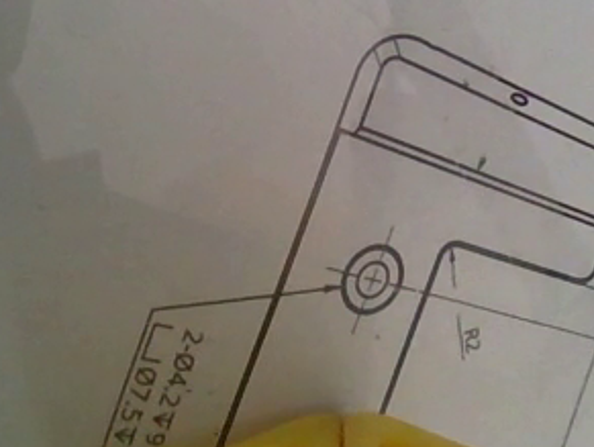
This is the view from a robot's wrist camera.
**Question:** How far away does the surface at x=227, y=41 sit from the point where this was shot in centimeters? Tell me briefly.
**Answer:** The surface at x=227, y=41 is at a depth of 7.6 cm.

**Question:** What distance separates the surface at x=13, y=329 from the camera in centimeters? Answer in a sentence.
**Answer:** From the lens, the surface at x=13, y=329 is about 7.4 cm away.

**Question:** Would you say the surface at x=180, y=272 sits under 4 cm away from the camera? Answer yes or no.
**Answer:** no

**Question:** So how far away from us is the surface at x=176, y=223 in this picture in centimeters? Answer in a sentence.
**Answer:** The estimated depth of the surface at x=176, y=223 from the camera is 7.8 cm.

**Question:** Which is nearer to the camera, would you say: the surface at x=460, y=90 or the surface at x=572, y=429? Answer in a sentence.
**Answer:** Looking at the surface at x=460, y=90 and the surface at x=572, y=429, the camera sits closer to the surface at x=460, y=90.

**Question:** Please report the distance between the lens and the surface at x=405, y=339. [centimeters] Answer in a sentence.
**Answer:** The camera sees the surface at x=405, y=339 at a depth of 9.5 cm.

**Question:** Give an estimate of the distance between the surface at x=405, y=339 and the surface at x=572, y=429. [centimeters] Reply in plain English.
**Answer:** Straight-line distance, the surface at x=405, y=339 to the surface at x=572, y=429: 3.5 cm.

